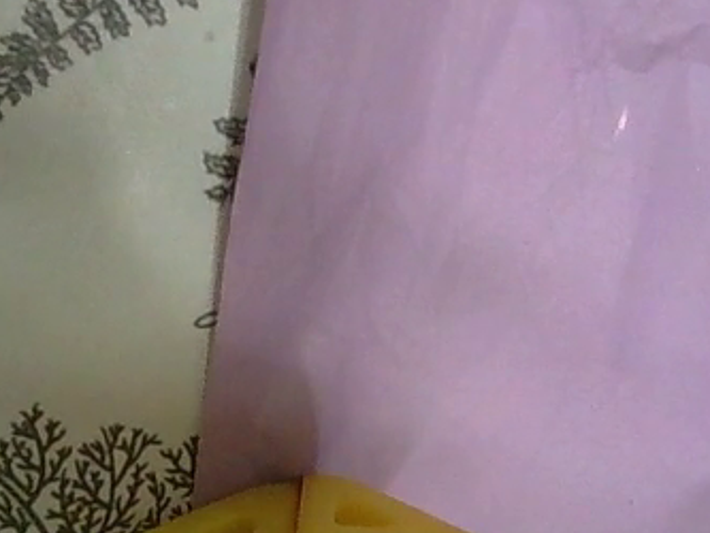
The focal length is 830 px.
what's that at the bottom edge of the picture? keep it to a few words yellow gripper fingers
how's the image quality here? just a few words soft, grainy and a bit dim
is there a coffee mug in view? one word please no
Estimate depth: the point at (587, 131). About 0.101 m
